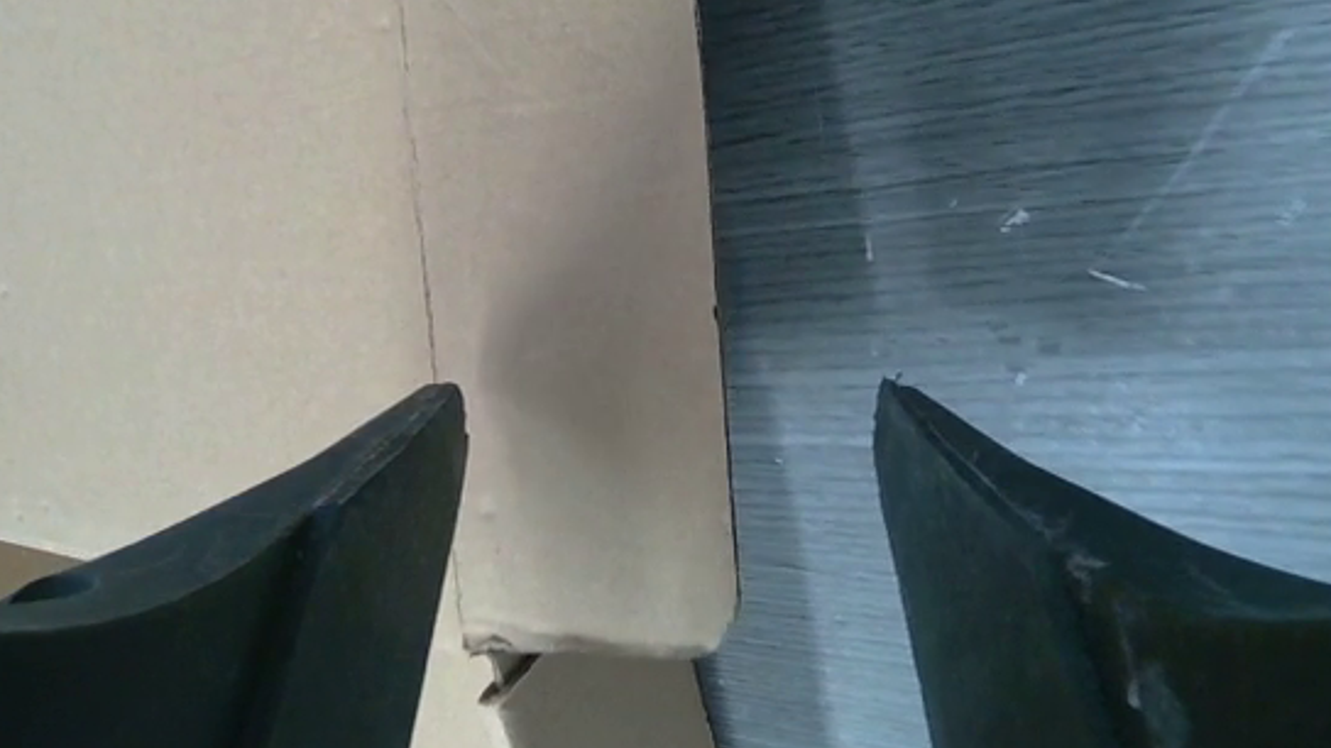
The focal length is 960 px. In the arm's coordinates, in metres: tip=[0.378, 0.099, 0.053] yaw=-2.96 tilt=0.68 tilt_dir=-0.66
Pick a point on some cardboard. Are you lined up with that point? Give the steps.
Cardboard: at (304, 118)
Where the gripper would land if it went straight down: (660, 397)
Offset right in the picture ≈ -0.080 m
Offset up in the picture ≈ 0.034 m
Picture right, in the arm's axes = (cos(yaw), sin(yaw)) = (cos(-2.96), sin(-2.96)) = (-0.984, -0.181)
Picture up, in the arm's axes = (-sin(yaw), cos(yaw)) = (0.181, -0.984)
Move = offset right × picture right + offset up × picture up = -0.080 × (-0.984, -0.181) + 0.034 × (0.181, -0.984) = (0.085, -0.019) m
Goal = tip + move = (0.378, 0.099) + (0.085, -0.019) = (0.463, 0.080) m
Distance to move = √(0.085² + (-0.019)²) = 0.087 m
Lined up (within 0.02 m)? 0.087 ≥ 0.02, so no
